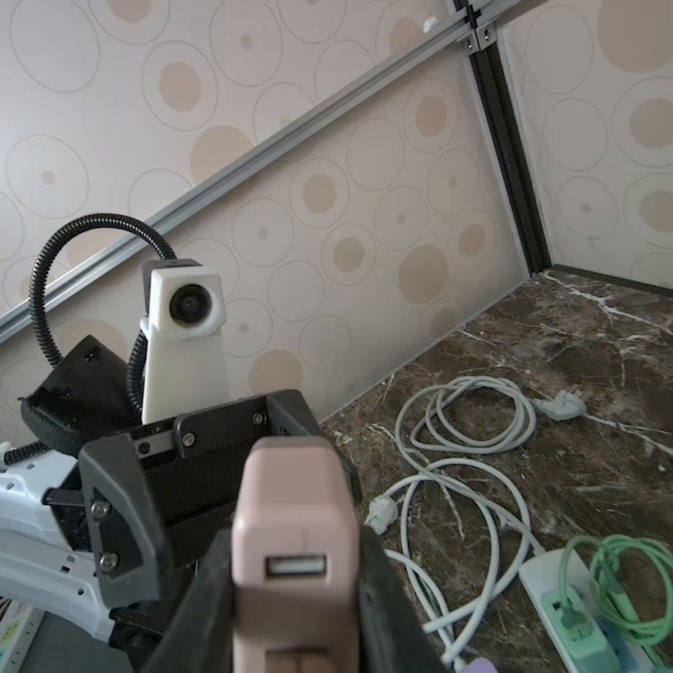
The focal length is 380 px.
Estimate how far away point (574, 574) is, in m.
0.32
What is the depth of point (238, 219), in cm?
61.5
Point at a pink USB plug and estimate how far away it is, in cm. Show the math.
Position in the image: (295, 552)
Opposite edges: (231, 554), (359, 554)
Size in pixels = 359 − 231 = 128 px
True size ≈ 2.5 cm
Depth = focal length × true size ÷ size in pixels = 380 × 2.5 ÷ 128 = 7.4 cm
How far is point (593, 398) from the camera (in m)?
0.46
